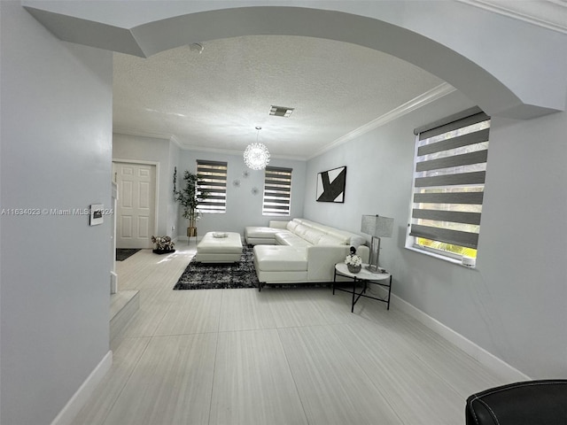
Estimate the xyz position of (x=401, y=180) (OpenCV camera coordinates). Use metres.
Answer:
(1.52, -0.42, 2.89)

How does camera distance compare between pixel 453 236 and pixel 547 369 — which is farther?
pixel 453 236

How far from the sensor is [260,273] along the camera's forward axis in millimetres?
3041

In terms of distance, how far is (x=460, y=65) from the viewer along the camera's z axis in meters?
1.38

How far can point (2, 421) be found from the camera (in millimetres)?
860

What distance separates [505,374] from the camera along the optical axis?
67.7 inches

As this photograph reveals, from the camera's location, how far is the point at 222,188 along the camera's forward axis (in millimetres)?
6336

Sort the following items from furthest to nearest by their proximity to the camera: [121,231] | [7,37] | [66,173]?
[121,231] > [66,173] > [7,37]

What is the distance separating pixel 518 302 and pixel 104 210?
3.03m

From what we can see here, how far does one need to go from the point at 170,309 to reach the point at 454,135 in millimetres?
3552

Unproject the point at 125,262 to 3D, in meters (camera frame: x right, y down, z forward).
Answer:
(-2.86, 0.90, 4.06)

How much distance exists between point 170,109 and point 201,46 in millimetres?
1807

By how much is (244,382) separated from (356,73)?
2840 mm

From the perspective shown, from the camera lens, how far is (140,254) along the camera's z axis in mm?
4609

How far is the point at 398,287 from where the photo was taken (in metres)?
2.84

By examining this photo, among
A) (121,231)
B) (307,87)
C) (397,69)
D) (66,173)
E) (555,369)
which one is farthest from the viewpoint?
(121,231)

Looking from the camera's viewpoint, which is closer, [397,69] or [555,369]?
[555,369]

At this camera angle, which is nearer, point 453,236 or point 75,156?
point 75,156

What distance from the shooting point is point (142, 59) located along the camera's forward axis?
7.19ft

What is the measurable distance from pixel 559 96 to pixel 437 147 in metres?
0.98

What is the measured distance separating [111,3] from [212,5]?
0.42 m

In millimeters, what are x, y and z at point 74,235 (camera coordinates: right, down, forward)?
(-1143, 124, 1230)

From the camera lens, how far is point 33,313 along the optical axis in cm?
99
